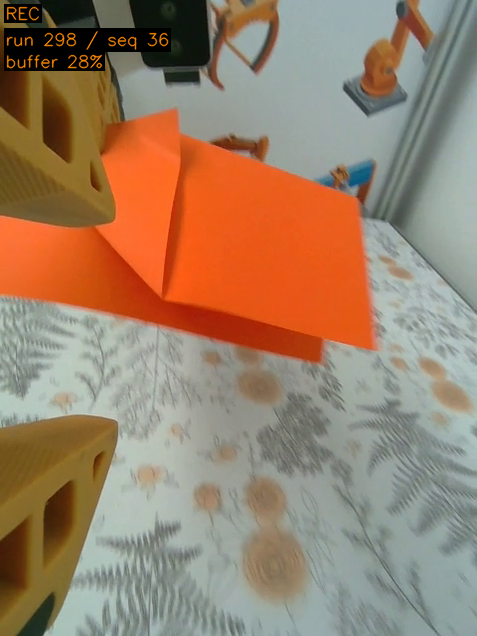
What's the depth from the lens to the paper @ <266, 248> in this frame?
About 7.0 inches.
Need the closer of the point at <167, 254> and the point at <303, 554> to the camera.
It looks like the point at <167, 254> is nearer.
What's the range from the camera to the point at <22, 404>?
The camera is 11.6 inches from the point at <22, 404>.
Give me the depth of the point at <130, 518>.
Looks like 9.4 inches.
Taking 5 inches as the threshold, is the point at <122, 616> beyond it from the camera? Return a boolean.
true
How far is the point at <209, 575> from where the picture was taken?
8.7 inches from the camera.
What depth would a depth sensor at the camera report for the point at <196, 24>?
Depth: 8.4 inches.
